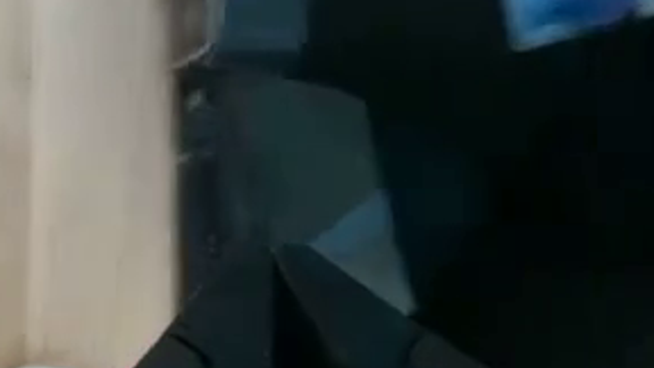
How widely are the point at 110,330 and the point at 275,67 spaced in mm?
95

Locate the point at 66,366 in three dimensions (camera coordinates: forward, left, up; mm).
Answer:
(212, 77, -55)

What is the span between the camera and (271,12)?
0.18 m

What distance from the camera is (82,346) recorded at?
21.3 cm

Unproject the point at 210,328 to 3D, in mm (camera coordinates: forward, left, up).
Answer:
(77, 12, -15)

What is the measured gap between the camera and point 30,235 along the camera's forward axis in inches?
8.17

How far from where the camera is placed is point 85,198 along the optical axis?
21.3 cm

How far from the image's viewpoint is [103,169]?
0.706 feet

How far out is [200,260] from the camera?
226mm

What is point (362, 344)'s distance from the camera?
0.08m

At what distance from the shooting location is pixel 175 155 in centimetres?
22.3

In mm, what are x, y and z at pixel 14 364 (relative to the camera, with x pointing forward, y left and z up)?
(206, 91, -53)

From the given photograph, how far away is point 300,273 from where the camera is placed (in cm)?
9.5
